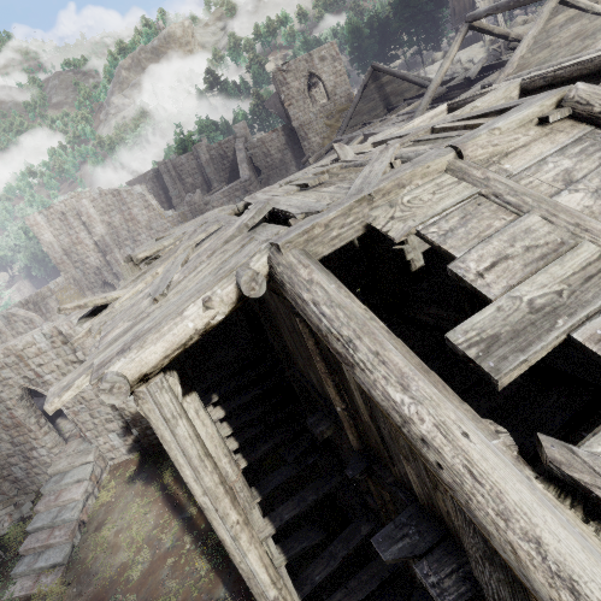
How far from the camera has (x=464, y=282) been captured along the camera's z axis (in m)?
3.87

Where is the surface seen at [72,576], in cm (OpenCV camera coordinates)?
(-854, 1026, 1482)

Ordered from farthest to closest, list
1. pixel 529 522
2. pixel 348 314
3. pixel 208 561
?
pixel 208 561 → pixel 348 314 → pixel 529 522

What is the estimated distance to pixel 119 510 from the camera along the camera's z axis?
54.0 feet

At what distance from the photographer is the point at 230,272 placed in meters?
4.53

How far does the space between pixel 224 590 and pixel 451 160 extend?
44.2ft

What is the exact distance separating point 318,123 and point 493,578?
120ft

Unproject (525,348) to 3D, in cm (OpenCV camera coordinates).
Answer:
(189, 39, 332)

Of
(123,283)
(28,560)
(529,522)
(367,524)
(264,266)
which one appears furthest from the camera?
(28,560)

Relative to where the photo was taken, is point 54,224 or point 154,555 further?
point 54,224

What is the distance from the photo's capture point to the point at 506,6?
15843mm

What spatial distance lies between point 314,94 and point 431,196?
39.4 m

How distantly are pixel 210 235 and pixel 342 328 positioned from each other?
4086mm

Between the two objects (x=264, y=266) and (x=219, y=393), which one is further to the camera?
(x=219, y=393)

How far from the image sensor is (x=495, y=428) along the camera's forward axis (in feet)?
9.94

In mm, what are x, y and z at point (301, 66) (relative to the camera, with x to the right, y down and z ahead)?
(89, -20549, 32624)

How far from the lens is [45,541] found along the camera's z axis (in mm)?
15858

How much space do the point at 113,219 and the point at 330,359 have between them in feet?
115

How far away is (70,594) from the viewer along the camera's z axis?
14305 mm

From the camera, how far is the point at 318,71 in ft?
108

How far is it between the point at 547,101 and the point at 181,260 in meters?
5.78

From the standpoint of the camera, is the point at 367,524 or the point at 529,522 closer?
the point at 529,522

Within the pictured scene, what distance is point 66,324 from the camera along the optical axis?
15.3 m
